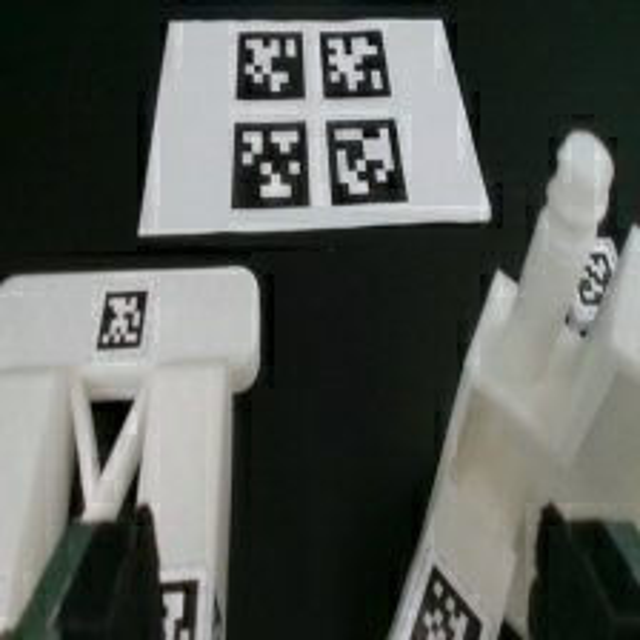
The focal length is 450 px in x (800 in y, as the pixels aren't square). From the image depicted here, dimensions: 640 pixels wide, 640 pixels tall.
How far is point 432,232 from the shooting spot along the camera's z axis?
0.271 m

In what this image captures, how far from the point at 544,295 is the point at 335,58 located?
0.777 feet

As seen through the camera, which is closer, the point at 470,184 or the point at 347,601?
the point at 347,601

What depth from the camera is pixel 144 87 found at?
31.6cm

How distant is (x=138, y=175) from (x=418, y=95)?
0.626ft

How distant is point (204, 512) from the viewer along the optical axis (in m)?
0.169

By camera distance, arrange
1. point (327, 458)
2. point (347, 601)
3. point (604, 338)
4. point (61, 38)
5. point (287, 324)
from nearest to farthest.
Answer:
point (604, 338) < point (347, 601) < point (327, 458) < point (287, 324) < point (61, 38)

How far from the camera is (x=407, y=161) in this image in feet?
0.964

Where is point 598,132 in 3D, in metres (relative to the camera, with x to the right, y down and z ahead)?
(0.188, -0.070, 0.311)

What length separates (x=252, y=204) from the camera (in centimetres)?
27.5

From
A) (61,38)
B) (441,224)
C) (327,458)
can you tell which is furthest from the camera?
(61,38)

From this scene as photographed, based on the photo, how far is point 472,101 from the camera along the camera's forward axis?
32.1cm

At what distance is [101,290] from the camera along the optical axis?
0.219m

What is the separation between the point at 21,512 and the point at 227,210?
14.2cm

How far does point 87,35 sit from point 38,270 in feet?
0.448

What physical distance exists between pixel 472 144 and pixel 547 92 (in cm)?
7.0

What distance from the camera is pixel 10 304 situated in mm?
214

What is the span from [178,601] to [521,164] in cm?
25.3

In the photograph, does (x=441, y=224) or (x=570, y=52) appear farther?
(x=570, y=52)

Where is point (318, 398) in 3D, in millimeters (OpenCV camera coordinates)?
(-3, 24, 224)

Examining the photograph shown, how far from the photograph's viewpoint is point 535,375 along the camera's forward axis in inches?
5.64

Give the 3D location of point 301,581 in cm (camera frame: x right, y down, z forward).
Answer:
(-1.0, 6.3, 19.0)

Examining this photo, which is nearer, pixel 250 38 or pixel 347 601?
pixel 347 601
